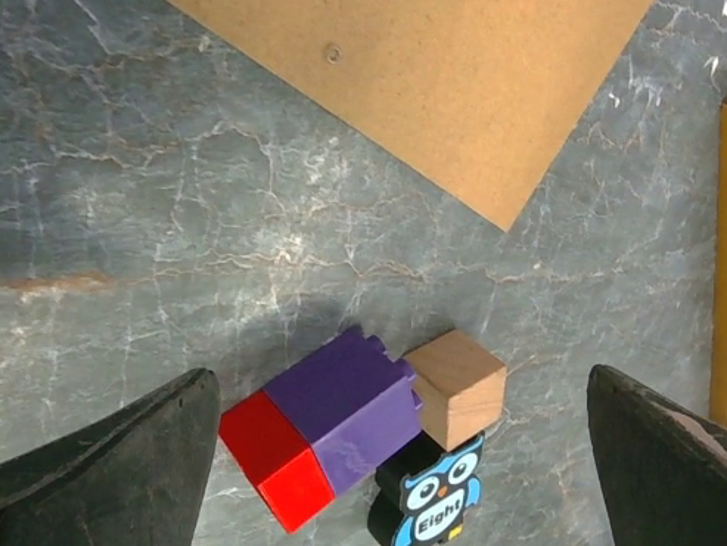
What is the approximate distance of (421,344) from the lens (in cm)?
25.3

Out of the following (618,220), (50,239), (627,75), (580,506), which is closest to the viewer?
(50,239)

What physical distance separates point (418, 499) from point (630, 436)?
0.173 meters

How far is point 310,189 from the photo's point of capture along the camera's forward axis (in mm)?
189

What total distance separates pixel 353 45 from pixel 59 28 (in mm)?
69

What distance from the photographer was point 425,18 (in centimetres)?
17.9

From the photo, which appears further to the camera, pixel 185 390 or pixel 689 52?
pixel 689 52

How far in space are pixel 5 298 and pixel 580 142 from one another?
8.17 inches

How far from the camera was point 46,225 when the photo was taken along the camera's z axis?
151 millimetres

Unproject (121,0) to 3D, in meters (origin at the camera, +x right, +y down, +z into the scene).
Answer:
(-0.051, -0.057, 0.140)

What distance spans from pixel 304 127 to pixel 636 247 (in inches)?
8.46

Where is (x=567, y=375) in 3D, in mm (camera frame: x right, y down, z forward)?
(113, 57, 342)

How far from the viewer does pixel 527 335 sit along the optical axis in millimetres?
298

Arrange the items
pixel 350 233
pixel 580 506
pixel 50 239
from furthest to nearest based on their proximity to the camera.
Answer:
pixel 580 506, pixel 350 233, pixel 50 239

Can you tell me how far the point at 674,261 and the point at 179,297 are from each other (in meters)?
0.293

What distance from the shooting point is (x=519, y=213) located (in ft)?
0.814

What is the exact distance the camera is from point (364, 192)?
202mm

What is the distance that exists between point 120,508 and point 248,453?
0.316 ft

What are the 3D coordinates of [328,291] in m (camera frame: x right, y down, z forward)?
(-0.011, 0.006, 0.211)

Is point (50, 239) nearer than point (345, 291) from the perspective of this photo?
Yes

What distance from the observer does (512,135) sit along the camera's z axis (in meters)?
0.221

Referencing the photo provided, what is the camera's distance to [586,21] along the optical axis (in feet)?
0.706

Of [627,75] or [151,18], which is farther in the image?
[627,75]
